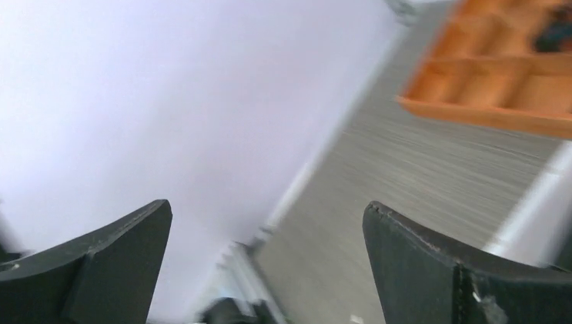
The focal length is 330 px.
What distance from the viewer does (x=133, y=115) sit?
66.7 cm

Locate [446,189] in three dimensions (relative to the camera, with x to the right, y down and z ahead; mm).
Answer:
(240, 42, 508)

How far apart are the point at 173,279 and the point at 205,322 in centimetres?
33.2

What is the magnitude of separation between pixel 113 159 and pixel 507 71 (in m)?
0.717

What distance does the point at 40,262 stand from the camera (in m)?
0.076

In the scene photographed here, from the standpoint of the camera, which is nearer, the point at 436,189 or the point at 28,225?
the point at 436,189

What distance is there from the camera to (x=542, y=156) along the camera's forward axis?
1.423ft

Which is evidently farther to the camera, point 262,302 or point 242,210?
point 242,210

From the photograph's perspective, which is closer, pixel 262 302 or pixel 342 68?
pixel 262 302

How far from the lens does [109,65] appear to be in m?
0.622

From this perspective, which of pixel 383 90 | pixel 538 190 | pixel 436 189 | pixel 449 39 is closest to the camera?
pixel 538 190

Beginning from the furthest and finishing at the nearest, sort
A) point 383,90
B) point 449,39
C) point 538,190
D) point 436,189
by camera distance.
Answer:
point 383,90, point 449,39, point 436,189, point 538,190

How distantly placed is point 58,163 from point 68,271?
0.690 meters

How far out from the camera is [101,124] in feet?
2.118

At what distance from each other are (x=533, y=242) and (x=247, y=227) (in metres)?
0.629

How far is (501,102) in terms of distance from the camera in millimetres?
477

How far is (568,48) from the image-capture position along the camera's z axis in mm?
428

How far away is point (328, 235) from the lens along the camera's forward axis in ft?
2.104

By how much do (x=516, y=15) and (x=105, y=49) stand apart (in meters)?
0.707

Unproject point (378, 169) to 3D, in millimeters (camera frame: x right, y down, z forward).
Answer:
(172, 15, 631)

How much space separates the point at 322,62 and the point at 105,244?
0.772 meters

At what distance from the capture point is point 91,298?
82 mm

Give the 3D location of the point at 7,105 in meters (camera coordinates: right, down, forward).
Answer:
(-0.503, -0.102, 0.573)
